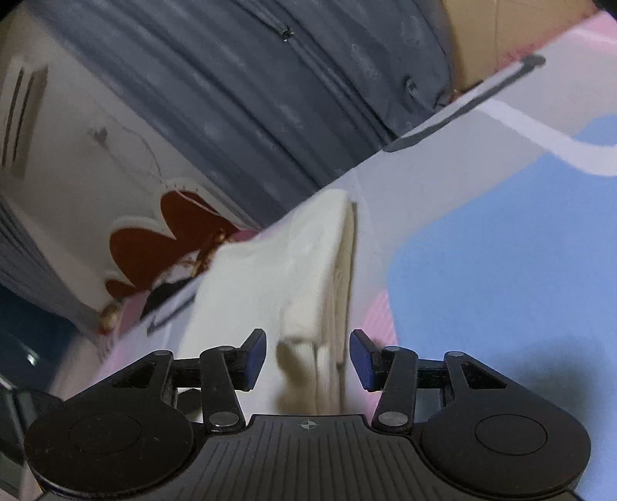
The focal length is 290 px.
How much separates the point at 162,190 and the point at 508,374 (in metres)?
1.569

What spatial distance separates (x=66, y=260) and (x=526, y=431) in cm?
257.0

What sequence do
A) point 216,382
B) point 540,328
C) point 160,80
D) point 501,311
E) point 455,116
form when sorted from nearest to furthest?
1. point 216,382
2. point 540,328
3. point 501,311
4. point 455,116
5. point 160,80

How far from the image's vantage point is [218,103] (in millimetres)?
966

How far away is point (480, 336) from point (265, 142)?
1.130 metres

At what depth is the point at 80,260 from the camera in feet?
5.589

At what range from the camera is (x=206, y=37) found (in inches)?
30.78

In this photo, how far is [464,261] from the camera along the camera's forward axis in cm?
16.1

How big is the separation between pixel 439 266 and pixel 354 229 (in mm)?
94

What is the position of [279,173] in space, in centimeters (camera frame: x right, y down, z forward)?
(-13.1, -39.7, 117.1)

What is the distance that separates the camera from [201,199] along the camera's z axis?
133.1cm

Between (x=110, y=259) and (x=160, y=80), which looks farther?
(x=110, y=259)

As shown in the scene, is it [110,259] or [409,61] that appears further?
[110,259]

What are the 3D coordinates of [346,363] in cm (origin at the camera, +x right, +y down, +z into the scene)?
(2.1, 5.7, 16.2)

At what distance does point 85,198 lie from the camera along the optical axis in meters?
1.359

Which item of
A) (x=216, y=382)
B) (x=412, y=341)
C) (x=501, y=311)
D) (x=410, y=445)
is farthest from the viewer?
(x=412, y=341)

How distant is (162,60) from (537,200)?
127.3 cm

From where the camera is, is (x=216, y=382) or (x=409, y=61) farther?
(x=409, y=61)

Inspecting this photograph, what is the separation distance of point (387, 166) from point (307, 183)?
95.5cm

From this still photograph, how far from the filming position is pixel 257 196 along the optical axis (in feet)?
4.215

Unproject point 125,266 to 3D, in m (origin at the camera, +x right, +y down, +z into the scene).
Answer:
(-1.248, -0.005, 1.659)

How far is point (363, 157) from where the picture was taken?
1.149 m

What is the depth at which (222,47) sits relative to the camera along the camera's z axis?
821 mm
